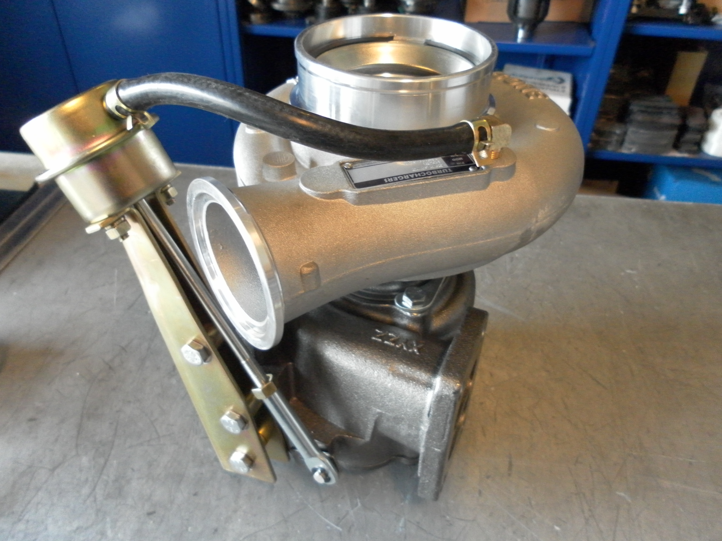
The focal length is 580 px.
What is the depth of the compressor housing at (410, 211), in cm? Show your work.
Opposite edges: (201, 263), (571, 120)
Real size ≈ 22.0 cm
Size in pixels = √((571 − 201)² + (263 − 120)²) = 397 px
Distance from the camera = focal length × real size / size in pixels = 580 × 22.0 / 397 = 32.1 cm
